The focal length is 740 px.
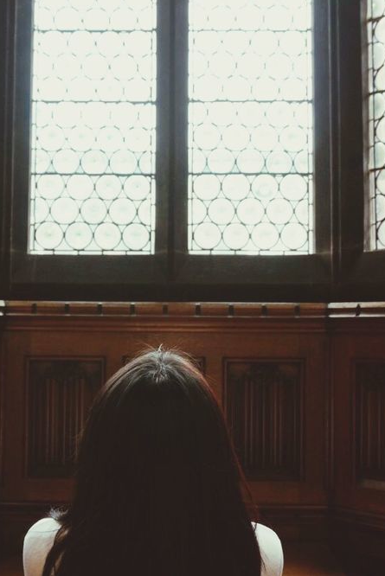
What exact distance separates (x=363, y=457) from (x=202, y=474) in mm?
1847

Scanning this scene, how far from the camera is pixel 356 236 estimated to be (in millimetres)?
3215

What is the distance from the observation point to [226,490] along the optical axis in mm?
1163

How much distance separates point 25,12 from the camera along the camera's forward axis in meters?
3.32

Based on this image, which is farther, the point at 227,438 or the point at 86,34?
the point at 86,34

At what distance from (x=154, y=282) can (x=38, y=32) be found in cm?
127

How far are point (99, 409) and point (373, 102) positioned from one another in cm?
250

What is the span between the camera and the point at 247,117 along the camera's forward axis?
3377mm

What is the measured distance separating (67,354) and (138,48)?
1.46 meters

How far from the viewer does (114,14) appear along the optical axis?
3.40m

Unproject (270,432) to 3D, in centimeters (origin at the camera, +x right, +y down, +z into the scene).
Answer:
(31, 57, 295)

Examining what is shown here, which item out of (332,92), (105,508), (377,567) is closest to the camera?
(105,508)

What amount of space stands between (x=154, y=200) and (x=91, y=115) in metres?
0.49

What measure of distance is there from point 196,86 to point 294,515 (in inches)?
74.6

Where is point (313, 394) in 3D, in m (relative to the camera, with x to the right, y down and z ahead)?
(0.47, 0.42, 2.94)

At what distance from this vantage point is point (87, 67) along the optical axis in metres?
3.38

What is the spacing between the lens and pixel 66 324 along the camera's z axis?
2.92 metres

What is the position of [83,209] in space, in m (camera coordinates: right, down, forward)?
(-0.49, -0.35, 3.32)

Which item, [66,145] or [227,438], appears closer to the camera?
[227,438]

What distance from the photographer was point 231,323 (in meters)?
2.95

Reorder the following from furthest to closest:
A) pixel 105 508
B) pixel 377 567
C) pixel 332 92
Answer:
pixel 332 92 → pixel 377 567 → pixel 105 508

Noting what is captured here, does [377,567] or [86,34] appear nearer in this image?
[377,567]

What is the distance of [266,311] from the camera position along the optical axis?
295 cm
